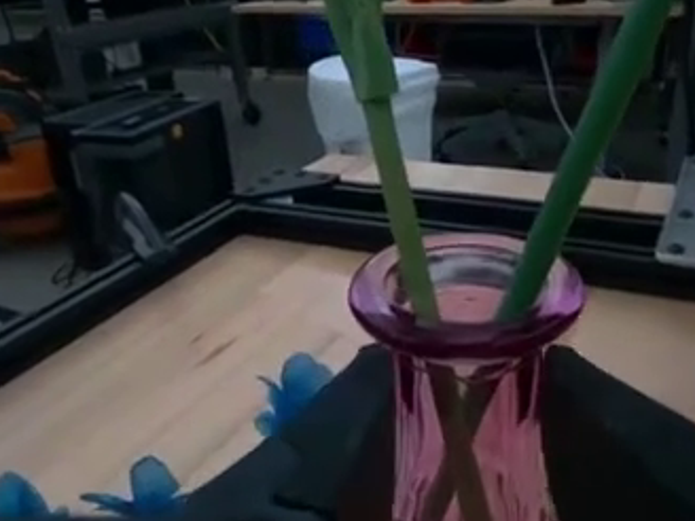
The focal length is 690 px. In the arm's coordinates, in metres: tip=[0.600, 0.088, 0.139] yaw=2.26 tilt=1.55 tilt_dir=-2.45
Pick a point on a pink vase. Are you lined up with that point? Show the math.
Pink vase: pixel (482, 350)
Going straight down, the gripper lands at: (476, 383)
Gap right in the image: about -0.001 m
Gap up in the image: about -0.015 m (measured parallel to the ground, though from here the point appears above the landing spot)
Image right, in the arm's axes = (cos(yaw), sin(yaw)) = (cos(2.26), sin(2.26)) = (-0.636, 0.772)
Image up, in the arm's axes = (-sin(yaw), cos(yaw)) = (-0.772, -0.636)
Move = gap right * image right + gap up * image up = -0.001 * (-0.636, 0.772) + (-0.015) * (-0.772, -0.636) = (0.012, 0.009) m
New position = tip + move = (0.600, 0.088) + (0.012, 0.009) = (0.612, 0.097) m
Length of the move = sqrt(0.012^2 + 0.009^2) = 0.015 m
Lined up (within 0.02 m)? 0.015 < 0.02, so yes
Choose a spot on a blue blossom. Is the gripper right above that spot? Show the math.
Blue blossom: pixel (297, 382)
Going straight down, the gripper lands at: (476, 383)
Gap right in the image: about -0.044 m
Gap up in the image: about 0.070 m
Image right, in the arm's axes = (cos(yaw), sin(yaw)) = (cos(2.26), sin(2.26)) = (-0.636, 0.772)
Image up, in the arm's axes = (-sin(yaw), cos(yaw)) = (-0.772, -0.636)
Move = gap right * image right + gap up * image up = -0.044 * (-0.636, 0.772) + 0.070 * (-0.772, -0.636) = (-0.026, -0.078) m
New position = tip + move = (0.600, 0.088) + (-0.026, -0.078) = (0.574, 0.010) m
Length of the move = sqrt((-0.026)^2 + (-0.078)^2) = 0.082 m
Lined up (within 0.02 m)? 0.082 >= 0.02, so no
